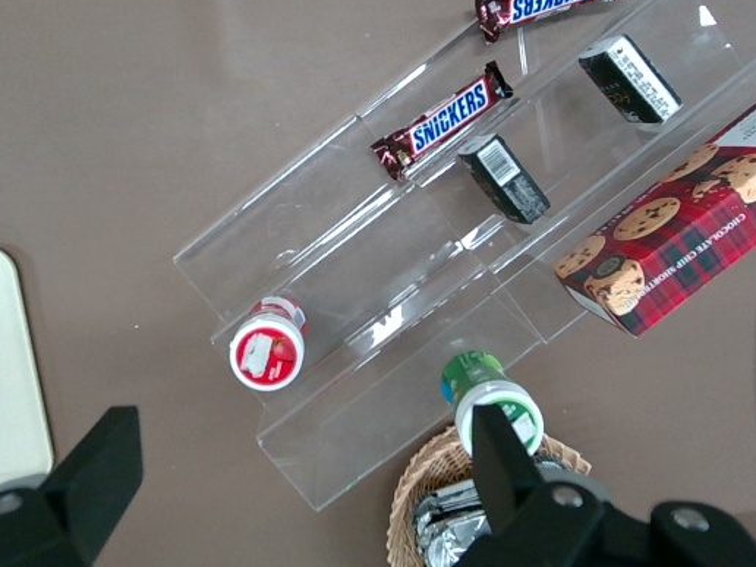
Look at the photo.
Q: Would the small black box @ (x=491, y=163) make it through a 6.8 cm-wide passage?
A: yes
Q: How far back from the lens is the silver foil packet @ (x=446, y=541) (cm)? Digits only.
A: 54.3
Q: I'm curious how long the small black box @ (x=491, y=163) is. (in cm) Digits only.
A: 7.6
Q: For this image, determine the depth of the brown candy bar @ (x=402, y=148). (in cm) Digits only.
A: 49.9
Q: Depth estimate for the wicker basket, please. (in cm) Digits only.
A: 60.3
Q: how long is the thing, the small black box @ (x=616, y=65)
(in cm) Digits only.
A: 7.5
